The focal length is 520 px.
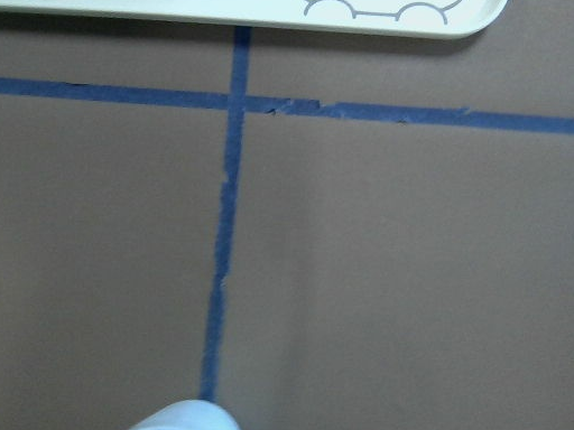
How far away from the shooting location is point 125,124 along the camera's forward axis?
0.30 metres

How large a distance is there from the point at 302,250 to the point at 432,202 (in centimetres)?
8.1

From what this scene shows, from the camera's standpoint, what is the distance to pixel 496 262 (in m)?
0.30

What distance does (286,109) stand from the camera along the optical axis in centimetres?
30.5

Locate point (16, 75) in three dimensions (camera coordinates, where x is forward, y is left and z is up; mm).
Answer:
(301, 160, 83)

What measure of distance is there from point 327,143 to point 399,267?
82 mm

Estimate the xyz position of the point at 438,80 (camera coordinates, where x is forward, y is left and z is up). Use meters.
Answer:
(0.310, -0.090, 0.080)

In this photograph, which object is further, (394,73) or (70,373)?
(394,73)

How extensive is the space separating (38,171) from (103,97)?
0.06 metres

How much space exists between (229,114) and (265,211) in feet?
0.20

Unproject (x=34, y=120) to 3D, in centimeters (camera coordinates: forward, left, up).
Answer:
(30.0, 14.8, 5.6)

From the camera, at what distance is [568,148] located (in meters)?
0.31

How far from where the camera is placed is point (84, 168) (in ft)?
0.98

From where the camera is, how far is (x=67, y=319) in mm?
291

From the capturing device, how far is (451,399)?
0.964 ft

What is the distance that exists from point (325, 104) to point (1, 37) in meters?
0.20

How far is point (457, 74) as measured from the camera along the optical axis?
0.31 metres

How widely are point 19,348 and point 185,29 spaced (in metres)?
0.21

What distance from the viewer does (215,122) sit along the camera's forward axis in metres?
0.30
